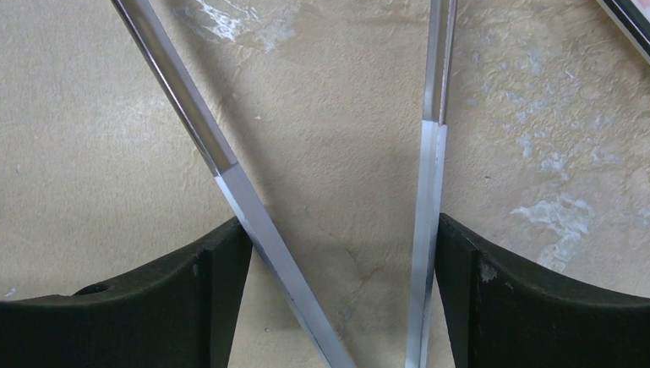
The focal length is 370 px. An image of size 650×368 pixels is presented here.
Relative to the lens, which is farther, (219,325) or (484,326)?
(219,325)

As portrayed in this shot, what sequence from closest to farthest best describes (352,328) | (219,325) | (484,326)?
(484,326), (219,325), (352,328)

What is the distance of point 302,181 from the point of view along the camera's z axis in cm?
14.9

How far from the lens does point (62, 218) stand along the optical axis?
16.1cm

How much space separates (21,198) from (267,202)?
4.15 inches

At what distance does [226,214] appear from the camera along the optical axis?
15.5cm

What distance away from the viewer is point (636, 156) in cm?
13.7

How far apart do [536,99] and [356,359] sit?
135mm

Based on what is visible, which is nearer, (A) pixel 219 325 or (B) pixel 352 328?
(A) pixel 219 325

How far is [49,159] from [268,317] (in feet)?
0.37

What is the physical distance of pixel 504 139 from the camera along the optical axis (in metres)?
0.14

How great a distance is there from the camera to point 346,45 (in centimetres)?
13.7

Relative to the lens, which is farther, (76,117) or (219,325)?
(76,117)

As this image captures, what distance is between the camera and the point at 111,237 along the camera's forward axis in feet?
0.53

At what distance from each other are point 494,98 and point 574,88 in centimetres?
3.0

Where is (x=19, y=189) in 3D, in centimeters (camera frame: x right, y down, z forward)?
(-12.9, 0.2, 15.9)

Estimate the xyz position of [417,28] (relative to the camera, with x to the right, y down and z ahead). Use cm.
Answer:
(3.4, -5.8, 13.3)

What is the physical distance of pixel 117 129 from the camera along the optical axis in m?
0.15

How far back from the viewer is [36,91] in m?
0.15

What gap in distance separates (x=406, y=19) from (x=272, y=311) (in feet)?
0.43

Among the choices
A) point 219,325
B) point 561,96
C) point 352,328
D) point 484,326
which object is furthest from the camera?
point 352,328

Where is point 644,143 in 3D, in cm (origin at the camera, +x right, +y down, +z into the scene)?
(12.6, -1.6, 13.5)

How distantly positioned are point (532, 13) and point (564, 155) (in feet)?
0.18
